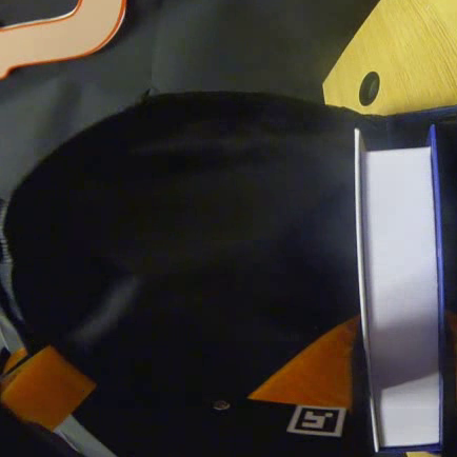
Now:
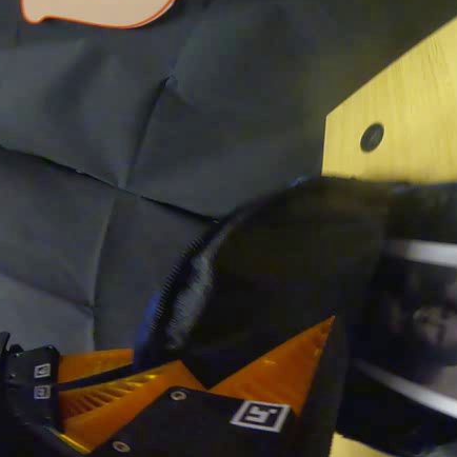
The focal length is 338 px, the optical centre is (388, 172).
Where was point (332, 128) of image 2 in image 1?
[329, 92]
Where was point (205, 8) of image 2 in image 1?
[160, 9]
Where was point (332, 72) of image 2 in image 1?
[311, 40]
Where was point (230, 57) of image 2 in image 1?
[200, 51]
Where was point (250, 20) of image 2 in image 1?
[207, 7]
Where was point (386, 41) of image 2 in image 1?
out of view
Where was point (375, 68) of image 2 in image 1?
[355, 25]
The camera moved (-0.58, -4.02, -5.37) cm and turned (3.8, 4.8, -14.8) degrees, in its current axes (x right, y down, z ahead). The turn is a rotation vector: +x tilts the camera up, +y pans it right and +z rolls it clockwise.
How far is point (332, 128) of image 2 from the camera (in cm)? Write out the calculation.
In image 1: (329, 92)
Lens distortion: too large to triangulate
Estimated depth ≈ 65.8 cm
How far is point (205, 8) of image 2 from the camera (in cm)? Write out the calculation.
In image 1: (160, 9)
Lens distortion: too large to triangulate
Estimated depth ≈ 36.1 cm
